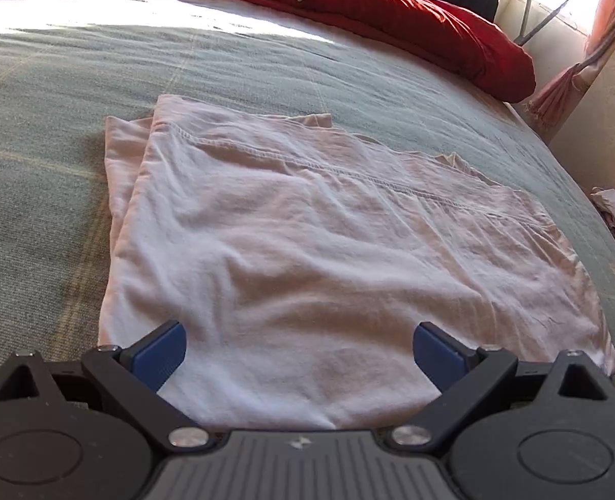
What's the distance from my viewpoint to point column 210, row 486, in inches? about 2.0 in
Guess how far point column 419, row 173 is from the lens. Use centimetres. about 35.2 cm
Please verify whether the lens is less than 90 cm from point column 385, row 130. yes
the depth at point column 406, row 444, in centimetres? about 6.2 cm
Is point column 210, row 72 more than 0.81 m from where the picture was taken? no
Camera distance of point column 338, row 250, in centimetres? about 23.2 cm
